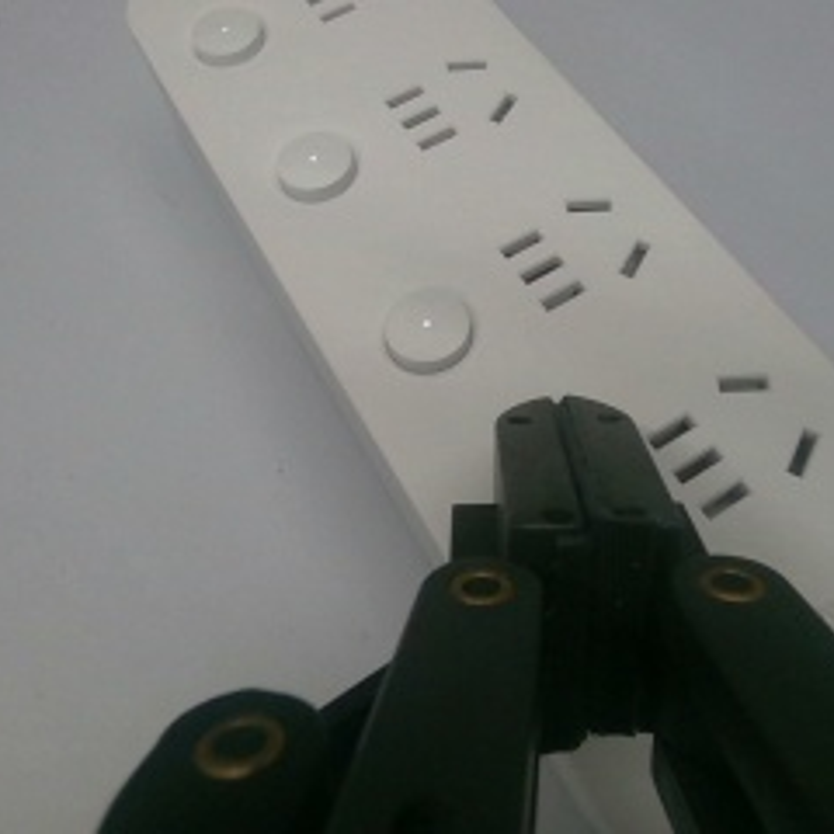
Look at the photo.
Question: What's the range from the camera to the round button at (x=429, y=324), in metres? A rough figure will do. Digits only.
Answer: 0.13

